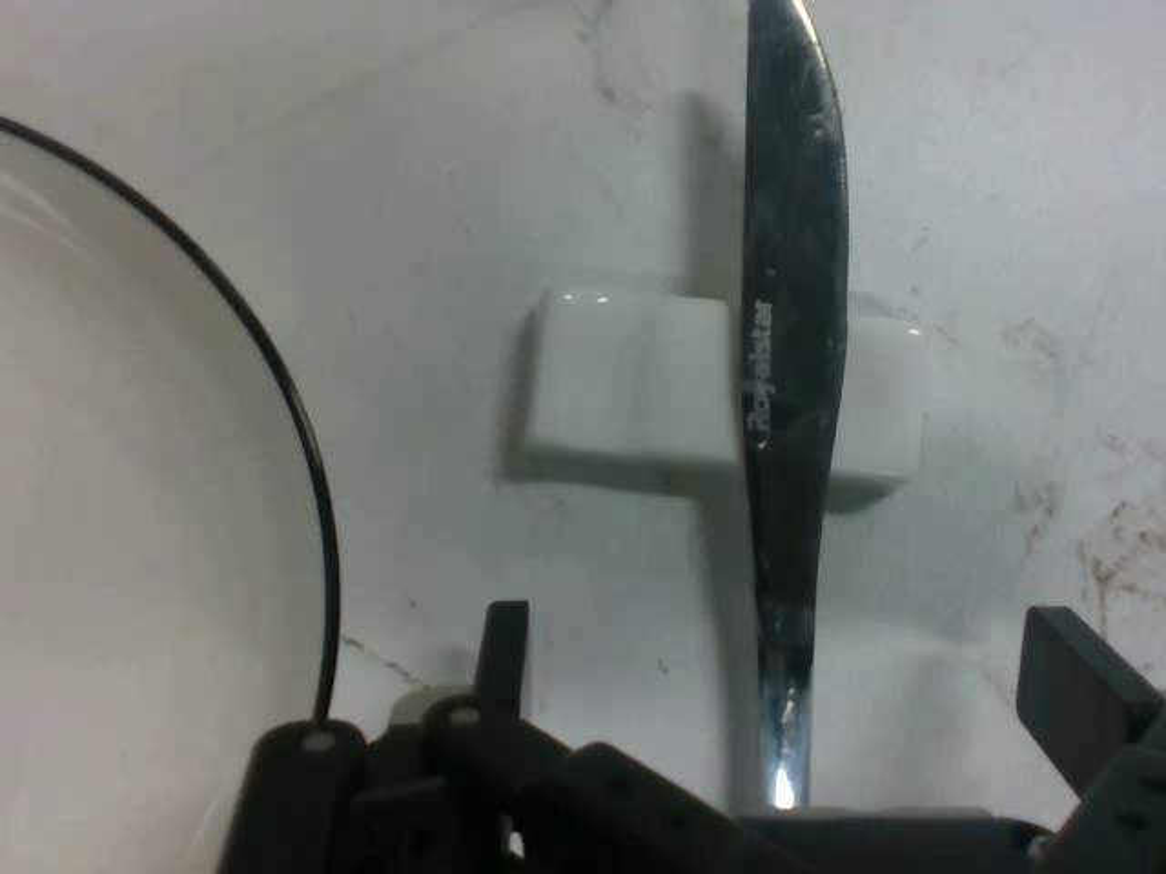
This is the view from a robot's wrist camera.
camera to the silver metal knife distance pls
7.5 inches
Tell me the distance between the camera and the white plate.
8.0 inches
